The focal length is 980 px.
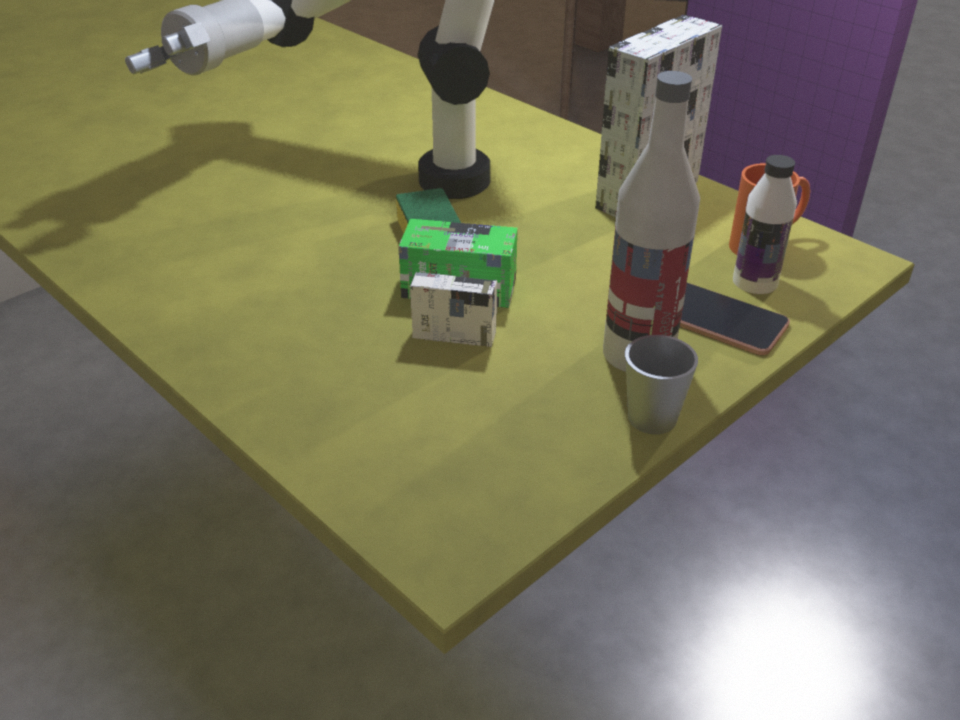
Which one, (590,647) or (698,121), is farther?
(590,647)

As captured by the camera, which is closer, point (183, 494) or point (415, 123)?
point (415, 123)

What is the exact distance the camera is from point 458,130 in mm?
1253

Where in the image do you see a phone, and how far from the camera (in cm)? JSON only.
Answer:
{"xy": [732, 320], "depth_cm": 106.6}

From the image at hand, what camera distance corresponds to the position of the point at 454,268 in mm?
1075

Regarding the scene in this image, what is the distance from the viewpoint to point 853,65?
2.18m

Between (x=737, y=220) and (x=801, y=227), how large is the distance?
0.12 m

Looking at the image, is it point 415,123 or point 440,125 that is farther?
point 415,123

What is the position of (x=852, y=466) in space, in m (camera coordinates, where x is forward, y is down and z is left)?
(1.913, 0.209, -0.730)

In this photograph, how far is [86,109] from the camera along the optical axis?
4.971ft

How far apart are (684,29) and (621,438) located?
0.56 meters

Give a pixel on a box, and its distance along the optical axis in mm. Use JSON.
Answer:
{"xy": [459, 254], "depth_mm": 1063}

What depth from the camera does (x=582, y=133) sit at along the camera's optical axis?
1.45m

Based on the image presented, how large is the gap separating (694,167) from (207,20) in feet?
2.12

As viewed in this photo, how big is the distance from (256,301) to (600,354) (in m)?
0.39

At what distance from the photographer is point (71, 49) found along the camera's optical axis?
67.48 inches

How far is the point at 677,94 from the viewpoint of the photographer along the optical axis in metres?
0.84

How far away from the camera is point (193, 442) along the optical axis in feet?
6.43

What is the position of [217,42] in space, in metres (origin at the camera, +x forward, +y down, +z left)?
(1.161, -0.378, 0.312)
